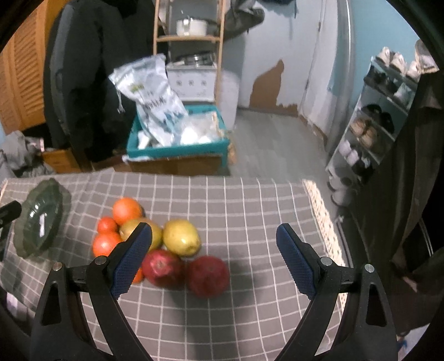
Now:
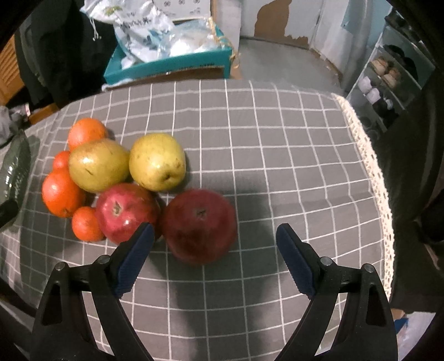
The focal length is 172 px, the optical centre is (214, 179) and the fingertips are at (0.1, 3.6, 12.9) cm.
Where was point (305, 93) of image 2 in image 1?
[280, 186]
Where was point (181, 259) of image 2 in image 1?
[198, 294]
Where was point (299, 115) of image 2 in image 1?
[274, 204]
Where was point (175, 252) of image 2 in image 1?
[197, 291]
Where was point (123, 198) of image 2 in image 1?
[164, 259]
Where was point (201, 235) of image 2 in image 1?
[210, 280]
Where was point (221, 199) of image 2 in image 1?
[221, 261]
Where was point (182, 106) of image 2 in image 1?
[195, 197]
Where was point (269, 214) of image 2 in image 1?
[250, 270]
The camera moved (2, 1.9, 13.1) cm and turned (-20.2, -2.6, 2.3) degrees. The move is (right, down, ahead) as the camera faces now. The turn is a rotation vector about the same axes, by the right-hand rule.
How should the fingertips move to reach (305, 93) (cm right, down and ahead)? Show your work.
In image 1: (280, 186)
Lens distortion: too large to triangulate
Depth ≈ 23.3 cm
Right of the camera ≈ 15.2 cm
Down from the camera ≈ -14.4 cm
Offset = (right, down, depth) − fingertips = (15.2, -14.4, 23.3) − (0.1, 3.6, 12.9) = (15.1, -18.0, 10.4) cm
If I closed now, would that point be between the fingertips? no
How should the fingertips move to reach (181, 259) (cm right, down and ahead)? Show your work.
In image 1: (198, 294)
Lens distortion: too large to triangulate
Depth ≈ 13.6 cm
Right of the camera ≈ -2.9 cm
Down from the camera ≈ 6.9 cm
Offset = (right, down, depth) − fingertips = (-2.9, 6.9, 13.6) − (0.1, 3.6, 12.9) = (-3.0, 3.3, 0.7) cm
If I closed now, would that point be between the fingertips? no
